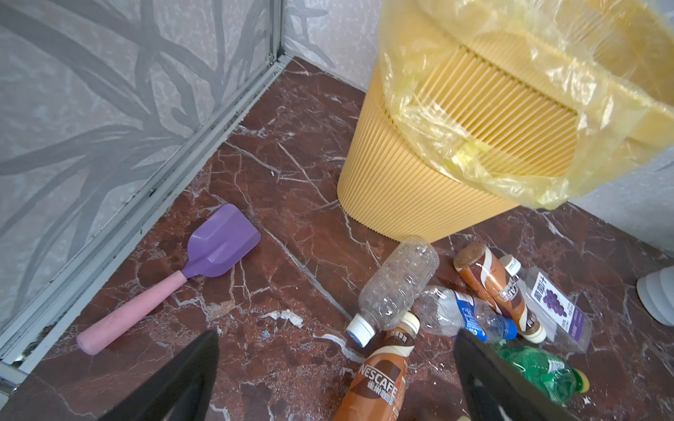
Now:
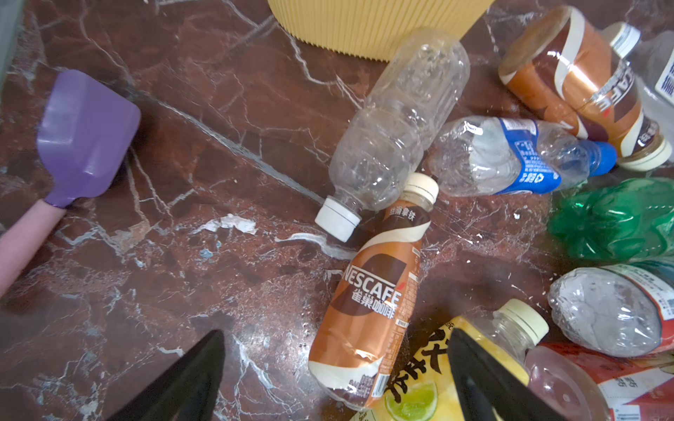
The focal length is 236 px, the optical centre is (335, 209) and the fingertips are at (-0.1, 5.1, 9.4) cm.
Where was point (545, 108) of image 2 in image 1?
[478, 291]
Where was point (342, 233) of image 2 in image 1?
[363, 340]
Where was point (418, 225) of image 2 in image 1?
[408, 346]
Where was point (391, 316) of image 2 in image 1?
[391, 403]
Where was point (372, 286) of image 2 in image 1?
[381, 380]
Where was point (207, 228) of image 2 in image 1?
[271, 315]
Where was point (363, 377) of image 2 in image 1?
out of view
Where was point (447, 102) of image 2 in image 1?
[427, 276]
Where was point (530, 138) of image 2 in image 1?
[470, 307]
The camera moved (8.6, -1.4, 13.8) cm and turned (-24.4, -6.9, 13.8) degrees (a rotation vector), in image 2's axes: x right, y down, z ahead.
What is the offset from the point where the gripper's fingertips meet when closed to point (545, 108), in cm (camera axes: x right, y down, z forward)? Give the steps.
In image 1: (478, 291)
Lens distortion: small, but non-square pixels can throw off triangulation
Depth ≈ 20.9 cm
Right of the camera ≈ 18.6 cm
Down from the camera ≈ -8.4 cm
From the fingertips = (right, down, depth) − fingertips = (18.6, -8.4, 20.9) − (-0.1, 5.1, 9.4) = (18.7, -13.5, 11.5) cm
Between the fingers? no
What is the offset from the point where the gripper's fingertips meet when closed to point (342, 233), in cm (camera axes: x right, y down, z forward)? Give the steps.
In image 1: (363, 340)
Lens distortion: small
Corrected for the turn = (363, 340) rotated by (24.4, 6.9, -13.8) degrees = (404, 218)
Disparity in x = 404 − 342 = 62 px
Pixels from centre = 404 − 335 = 69 px
Depth = (focal length × move right − pixels from centre × move ahead) ÷ disparity = (236 × 8.6 − 69 × 13.8) ÷ 62 = (2029.6 − 952.2) ÷ 62 = 1077.4 ÷ 62 = 17.4 cm
Right of the camera = (x − centre x) × depth ÷ focal length = (342 − 335) × 17.4 ÷ 236 = 0.5 cm
Down from the camera = (y − centre y) × depth ÷ focal length = (233 − 209) × 17.4 ÷ 236 = 1.8 cm
From the fingertips = (right, down, depth) − fingertips = (0.5, 1.8, 17.4) − (-0.1, 5.1, 9.4) = (0.6, -3.3, 8.0) cm
Between the fingers? no
